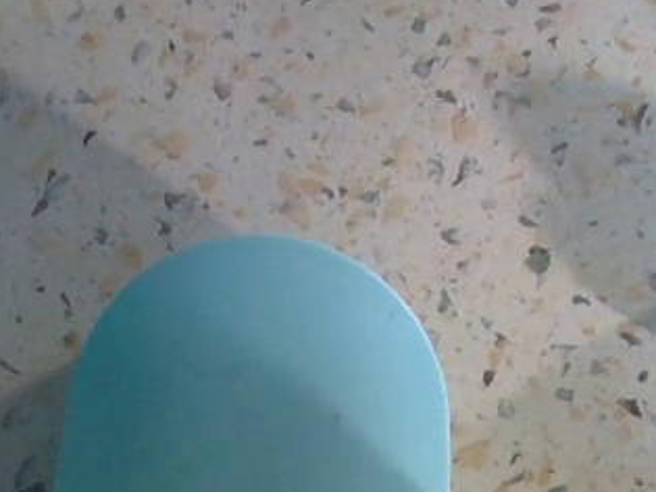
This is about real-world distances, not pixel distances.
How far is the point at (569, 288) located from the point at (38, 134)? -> About 7.4 cm apart.
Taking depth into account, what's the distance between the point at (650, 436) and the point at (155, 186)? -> approx 7.4 cm
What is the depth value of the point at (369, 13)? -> 11.5 cm or so.
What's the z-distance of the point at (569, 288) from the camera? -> Close to 11.3 cm.
